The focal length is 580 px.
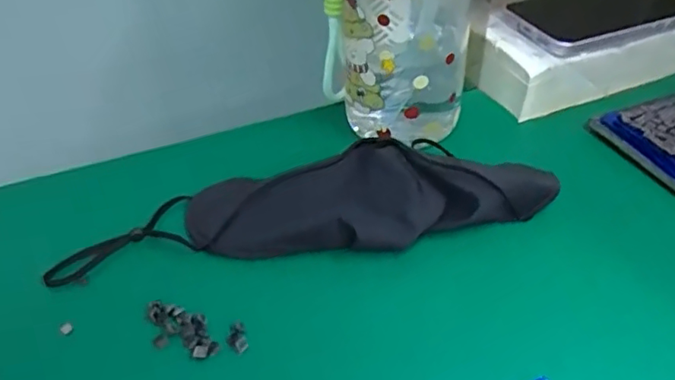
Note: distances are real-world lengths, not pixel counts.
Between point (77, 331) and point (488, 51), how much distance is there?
33.7 cm

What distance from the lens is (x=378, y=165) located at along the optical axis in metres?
0.346

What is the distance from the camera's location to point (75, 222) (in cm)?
34.6

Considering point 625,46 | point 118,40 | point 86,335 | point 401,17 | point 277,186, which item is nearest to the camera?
point 86,335

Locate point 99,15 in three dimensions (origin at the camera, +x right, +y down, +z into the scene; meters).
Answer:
(-0.181, -0.133, 0.443)

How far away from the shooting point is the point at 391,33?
1.252ft

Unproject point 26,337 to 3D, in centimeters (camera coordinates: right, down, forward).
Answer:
(-16.2, 7.7, 30.2)

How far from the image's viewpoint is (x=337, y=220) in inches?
12.60

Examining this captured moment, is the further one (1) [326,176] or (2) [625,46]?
(2) [625,46]

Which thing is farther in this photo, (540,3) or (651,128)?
(540,3)

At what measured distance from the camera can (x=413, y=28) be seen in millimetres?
383

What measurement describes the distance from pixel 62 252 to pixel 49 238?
0.017 meters

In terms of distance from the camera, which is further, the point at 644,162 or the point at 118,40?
the point at 118,40

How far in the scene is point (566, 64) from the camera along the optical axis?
16.23 inches

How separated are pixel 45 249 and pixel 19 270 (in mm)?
17

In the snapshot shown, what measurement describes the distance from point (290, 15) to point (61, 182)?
316mm

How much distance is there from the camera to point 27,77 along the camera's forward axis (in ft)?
1.808

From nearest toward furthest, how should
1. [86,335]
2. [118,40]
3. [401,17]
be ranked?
[86,335]
[401,17]
[118,40]

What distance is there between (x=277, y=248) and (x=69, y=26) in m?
0.275

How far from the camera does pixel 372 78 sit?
38.0 centimetres

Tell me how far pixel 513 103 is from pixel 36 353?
1.127ft

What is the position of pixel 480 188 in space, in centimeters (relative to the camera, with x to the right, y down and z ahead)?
(8.2, -0.1, 33.3)

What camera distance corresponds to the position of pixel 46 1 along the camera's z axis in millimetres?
422
